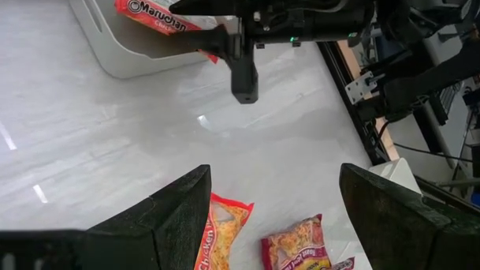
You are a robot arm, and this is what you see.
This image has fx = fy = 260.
Is the orange plastic noodle packet @ column 293, row 249 to the right of the white bin @ column 137, row 57 or to the left of it, in the image?
right

vertically in the picture, does the white bin @ column 137, row 57 go down or up to reach the orange plastic noodle packet @ column 293, row 249?
down

Relative to where the orange plastic noodle packet @ column 293, row 249 is, is the white bin @ column 137, row 57 closer to the lens or farther from it?
closer

